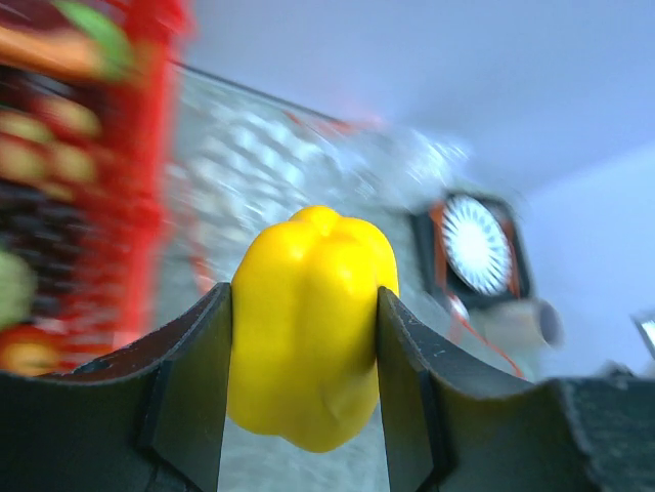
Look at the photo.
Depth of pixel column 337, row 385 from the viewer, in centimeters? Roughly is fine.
The camera is 13 centimeters from pixel column 337, row 385.
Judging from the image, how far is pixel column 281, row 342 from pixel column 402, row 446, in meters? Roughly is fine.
That's roughly 0.05 meters.
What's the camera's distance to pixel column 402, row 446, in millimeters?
Looks like 94 millimeters.
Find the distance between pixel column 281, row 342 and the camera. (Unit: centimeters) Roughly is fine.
That's 13 centimeters.
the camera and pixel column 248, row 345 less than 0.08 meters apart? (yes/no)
No.
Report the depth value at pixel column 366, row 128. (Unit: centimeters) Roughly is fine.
About 69 centimeters.
